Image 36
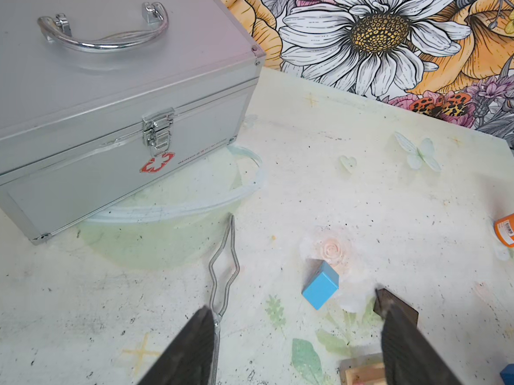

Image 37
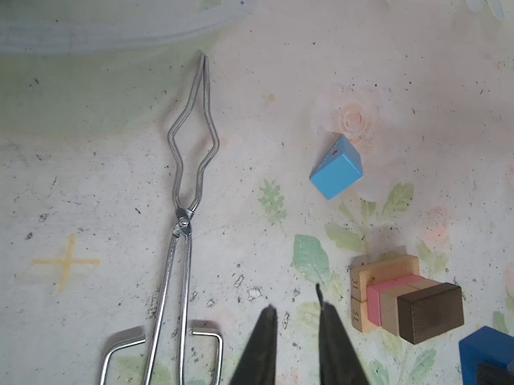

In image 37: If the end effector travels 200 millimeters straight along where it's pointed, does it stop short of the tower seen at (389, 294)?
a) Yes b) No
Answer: b
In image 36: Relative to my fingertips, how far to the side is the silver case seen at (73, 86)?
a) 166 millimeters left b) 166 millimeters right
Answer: a
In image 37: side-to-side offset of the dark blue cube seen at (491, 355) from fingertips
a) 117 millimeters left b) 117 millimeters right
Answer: b
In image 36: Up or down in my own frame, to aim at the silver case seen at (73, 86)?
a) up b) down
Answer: a
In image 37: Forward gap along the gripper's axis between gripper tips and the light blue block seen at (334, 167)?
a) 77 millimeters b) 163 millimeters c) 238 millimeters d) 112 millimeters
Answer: b
